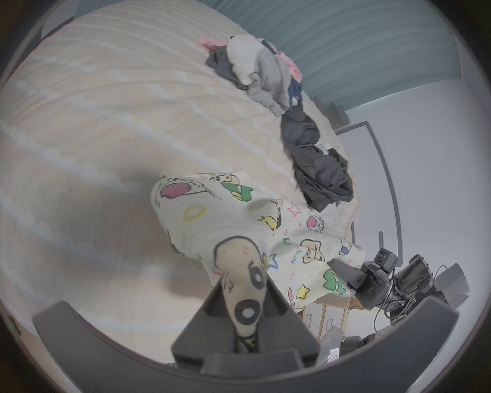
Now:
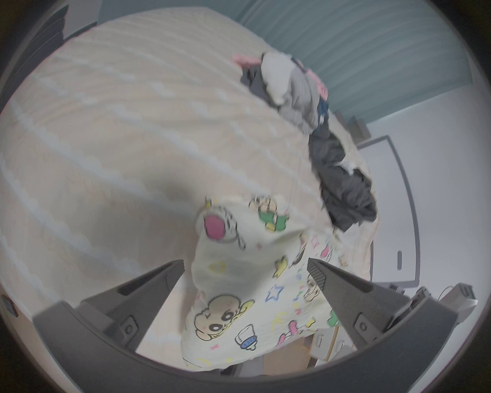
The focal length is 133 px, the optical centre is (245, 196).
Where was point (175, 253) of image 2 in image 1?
[129, 236]
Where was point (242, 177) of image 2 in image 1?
[200, 156]
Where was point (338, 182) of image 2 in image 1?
[310, 161]
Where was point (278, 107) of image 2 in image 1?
[246, 88]
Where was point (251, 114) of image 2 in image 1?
[214, 94]
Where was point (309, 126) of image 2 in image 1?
[280, 107]
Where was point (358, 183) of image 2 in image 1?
[333, 162]
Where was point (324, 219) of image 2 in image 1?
[299, 199]
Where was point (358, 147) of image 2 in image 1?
[337, 132]
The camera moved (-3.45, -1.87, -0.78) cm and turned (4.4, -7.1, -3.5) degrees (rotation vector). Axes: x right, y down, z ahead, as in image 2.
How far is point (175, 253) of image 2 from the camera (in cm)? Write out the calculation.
Match in image 1: (129, 236)
Lens distortion: too large to triangulate
Depth ≈ 12.8 cm
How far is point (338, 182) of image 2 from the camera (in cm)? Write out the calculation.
Match in image 1: (310, 161)
Lens distortion: too large to triangulate
Depth ≈ 30.7 cm
